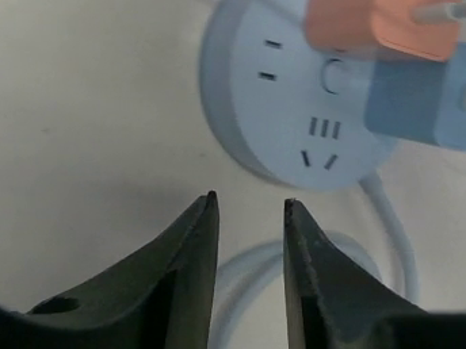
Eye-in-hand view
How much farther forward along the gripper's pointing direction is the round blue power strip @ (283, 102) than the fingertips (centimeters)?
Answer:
Around 7cm.
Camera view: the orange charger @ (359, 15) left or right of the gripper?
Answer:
Right.
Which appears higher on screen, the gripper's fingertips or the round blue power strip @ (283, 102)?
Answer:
The round blue power strip @ (283, 102).
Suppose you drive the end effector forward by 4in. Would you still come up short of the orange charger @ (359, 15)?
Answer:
No.
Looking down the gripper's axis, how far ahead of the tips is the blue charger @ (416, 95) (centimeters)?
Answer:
Around 7cm.
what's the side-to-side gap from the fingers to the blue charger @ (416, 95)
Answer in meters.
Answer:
0.06m to the right.
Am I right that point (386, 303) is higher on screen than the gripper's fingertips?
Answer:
No.
